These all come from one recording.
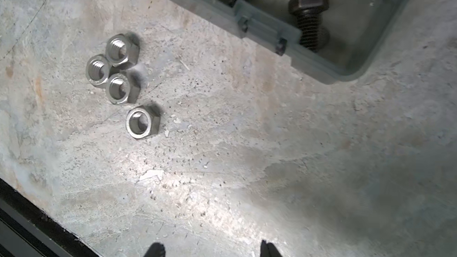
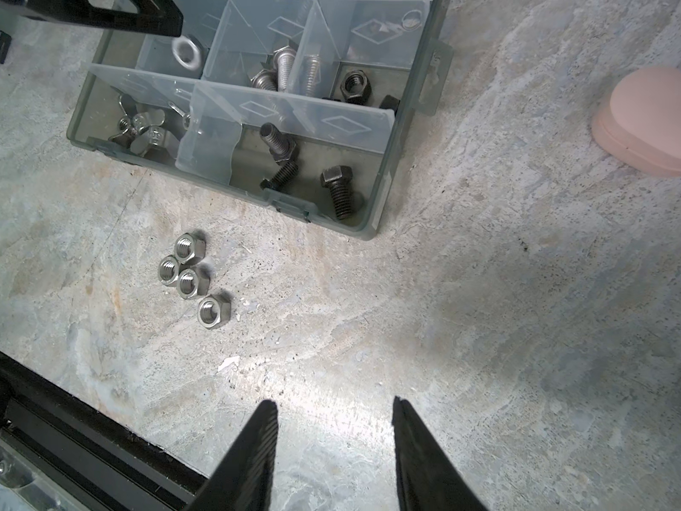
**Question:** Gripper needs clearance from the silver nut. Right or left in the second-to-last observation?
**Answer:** Right.

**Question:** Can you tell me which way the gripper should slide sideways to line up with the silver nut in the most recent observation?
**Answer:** Left.

